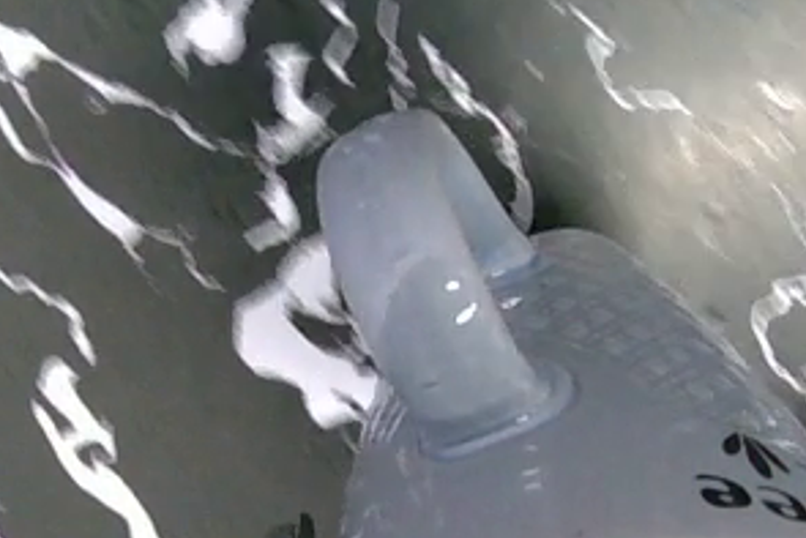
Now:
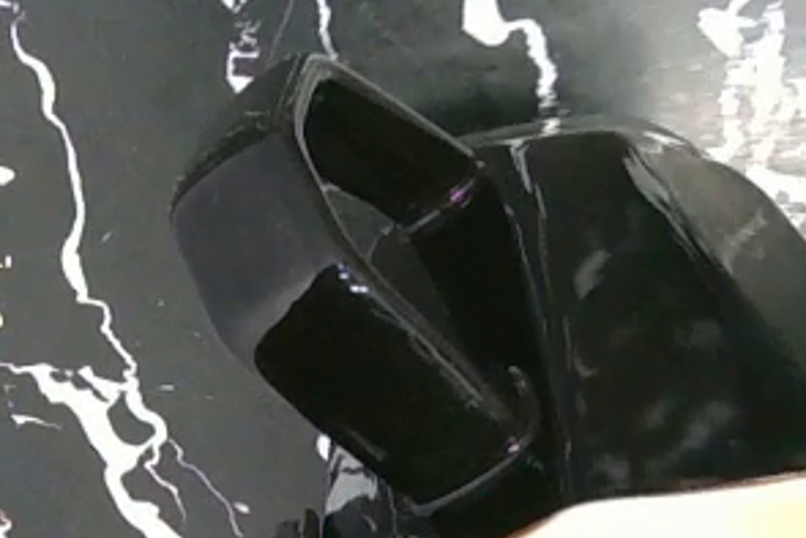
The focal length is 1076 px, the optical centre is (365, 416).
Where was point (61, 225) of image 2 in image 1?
out of view
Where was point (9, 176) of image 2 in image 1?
out of view
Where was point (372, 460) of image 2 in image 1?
moved
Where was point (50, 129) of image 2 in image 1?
out of view
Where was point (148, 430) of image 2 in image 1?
out of view
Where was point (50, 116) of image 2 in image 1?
out of view
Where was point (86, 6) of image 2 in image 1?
out of view
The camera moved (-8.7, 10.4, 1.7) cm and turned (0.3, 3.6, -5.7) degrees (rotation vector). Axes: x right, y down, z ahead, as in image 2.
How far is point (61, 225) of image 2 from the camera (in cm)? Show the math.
In image 1: out of view, so can't triangulate
Depth ≈ 23.7 cm
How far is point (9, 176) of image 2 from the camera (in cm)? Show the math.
In image 1: out of view, so can't triangulate
Depth ≈ 23.2 cm
